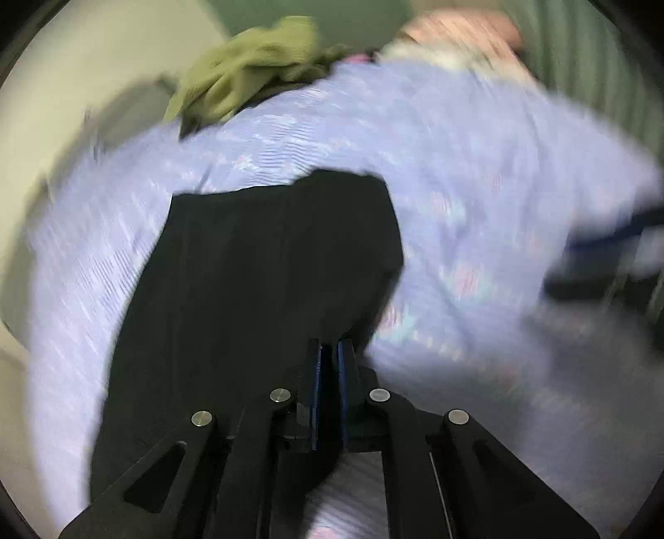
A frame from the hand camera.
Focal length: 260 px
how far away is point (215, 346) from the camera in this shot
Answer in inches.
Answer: About 6.8 inches
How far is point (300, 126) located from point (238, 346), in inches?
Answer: About 11.4 inches
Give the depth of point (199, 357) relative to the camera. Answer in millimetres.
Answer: About 172 millimetres
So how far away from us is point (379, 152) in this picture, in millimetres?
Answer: About 226 millimetres
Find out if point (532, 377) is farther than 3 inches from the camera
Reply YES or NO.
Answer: YES
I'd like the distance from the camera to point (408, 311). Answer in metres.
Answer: About 0.153 metres
